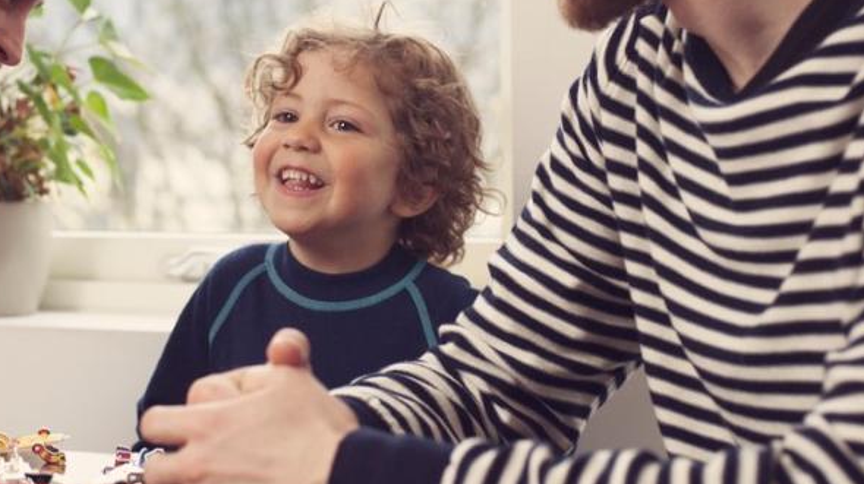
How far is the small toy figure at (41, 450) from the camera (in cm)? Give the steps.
Endpoints: (17, 451), (64, 451)
Real span ≈ 3.9 cm
Span in the image = 64 - 17 = 47 px
Focal length ≈ 1680 px
Depth = focal length * real span / span in the image = 1680 * 3.9 / 47 = 139.4 cm
